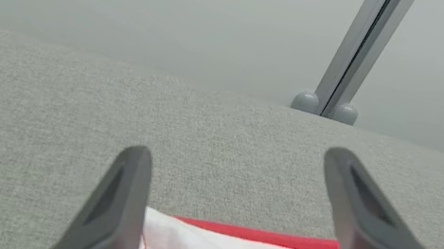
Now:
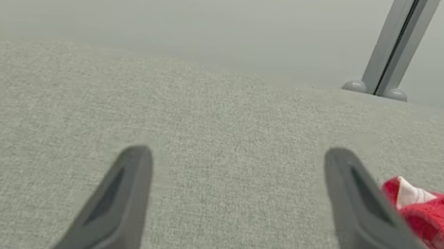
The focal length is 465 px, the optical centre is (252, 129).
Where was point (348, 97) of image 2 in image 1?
[306, 121]
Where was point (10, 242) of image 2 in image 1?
out of view
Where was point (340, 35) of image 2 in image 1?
[298, 45]
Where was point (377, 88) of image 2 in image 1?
[329, 101]
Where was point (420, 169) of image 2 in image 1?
hidden
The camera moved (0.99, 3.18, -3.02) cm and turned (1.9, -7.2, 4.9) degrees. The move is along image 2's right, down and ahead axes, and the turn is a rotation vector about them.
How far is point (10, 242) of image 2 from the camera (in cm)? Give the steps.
Same point in image 1: out of view, so can't triangulate
Depth ≈ 21.2 cm
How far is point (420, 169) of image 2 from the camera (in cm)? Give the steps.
Same point in image 1: hidden, so can't triangulate
Depth ≈ 33.1 cm
